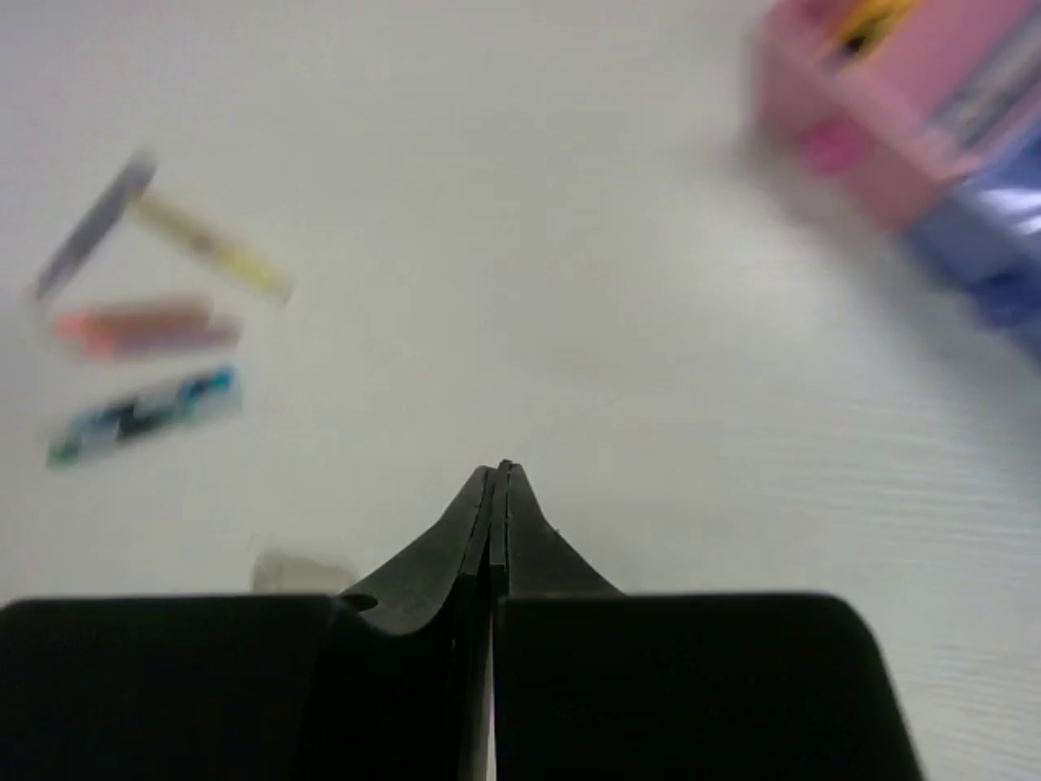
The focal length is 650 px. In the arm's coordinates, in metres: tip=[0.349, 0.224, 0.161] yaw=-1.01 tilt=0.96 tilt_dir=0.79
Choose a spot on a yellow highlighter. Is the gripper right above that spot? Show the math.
Yellow highlighter: at (156, 212)
Where the gripper would land: (611, 454)
Offset right in the picture: about -0.245 m
Offset up in the picture: about 0.133 m
Picture right, in the arm's axes = (cos(yaw), sin(yaw)) = (cos(-1.01), sin(-1.01)) = (0.532, -0.847)
Picture up, in the arm's axes = (-sin(yaw), cos(yaw)) = (0.847, 0.532)
Move = offset right * picture right + offset up * picture up = -0.245 * (0.532, -0.847) + 0.133 * (0.847, 0.532) = (-0.018, 0.278) m
Goal = tip + move = (0.349, 0.224) + (-0.018, 0.278) = (0.331, 0.502) m
Length of the move = sqrt((-0.018)^2 + 0.278^2) = 0.279 m
Lined up (within 0.02 m)? 0.279 >= 0.02, so no
